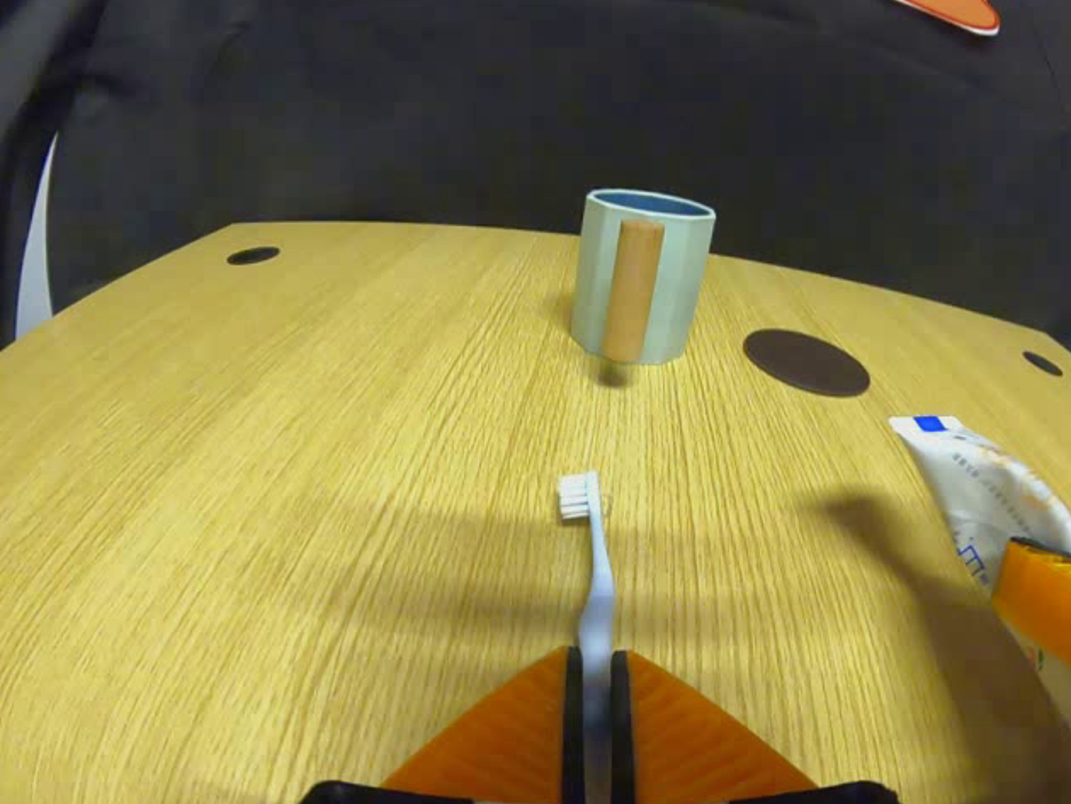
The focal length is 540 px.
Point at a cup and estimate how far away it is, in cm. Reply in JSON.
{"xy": [648, 230], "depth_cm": 24.3}
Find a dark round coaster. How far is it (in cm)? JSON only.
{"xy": [793, 357], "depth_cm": 36.7}
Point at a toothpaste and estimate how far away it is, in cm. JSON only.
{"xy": [997, 497], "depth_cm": 15.1}
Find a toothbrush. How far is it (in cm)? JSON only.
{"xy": [580, 485], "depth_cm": 23.1}
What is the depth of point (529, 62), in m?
0.432
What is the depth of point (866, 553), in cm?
21.9
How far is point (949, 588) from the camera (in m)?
0.201
